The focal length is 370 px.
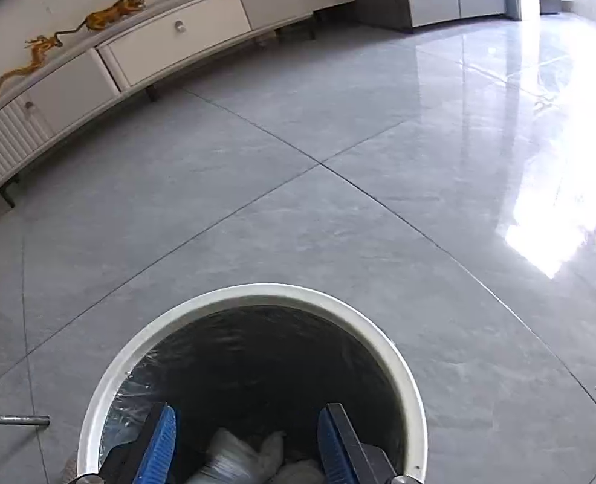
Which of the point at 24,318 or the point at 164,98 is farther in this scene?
the point at 164,98

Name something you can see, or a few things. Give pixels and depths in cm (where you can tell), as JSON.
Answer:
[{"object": "crumpled tissue", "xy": [297, 482]}, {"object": "round white bin", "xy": [411, 390], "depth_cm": 20.6}]

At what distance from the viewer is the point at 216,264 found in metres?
0.69

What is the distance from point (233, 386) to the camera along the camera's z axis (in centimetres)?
33.0

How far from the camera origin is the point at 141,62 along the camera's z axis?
1.24m

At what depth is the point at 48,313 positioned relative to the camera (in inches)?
27.53

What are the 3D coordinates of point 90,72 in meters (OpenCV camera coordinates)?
(-0.724, -0.680, 1.140)

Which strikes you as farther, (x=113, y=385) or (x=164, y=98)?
(x=164, y=98)

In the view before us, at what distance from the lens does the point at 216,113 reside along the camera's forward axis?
1178 mm

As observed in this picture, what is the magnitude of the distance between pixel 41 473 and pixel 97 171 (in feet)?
3.14

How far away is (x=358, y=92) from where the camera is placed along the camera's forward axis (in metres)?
1.09

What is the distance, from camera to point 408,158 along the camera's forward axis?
81.5 cm

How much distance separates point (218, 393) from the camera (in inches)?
12.86

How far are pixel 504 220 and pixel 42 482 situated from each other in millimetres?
964

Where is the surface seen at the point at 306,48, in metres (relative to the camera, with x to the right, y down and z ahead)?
(0.065, -0.866, 1.498)

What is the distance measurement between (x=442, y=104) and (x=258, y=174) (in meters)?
0.58

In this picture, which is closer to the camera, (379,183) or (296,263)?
(296,263)

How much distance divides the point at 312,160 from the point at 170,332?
2.160ft
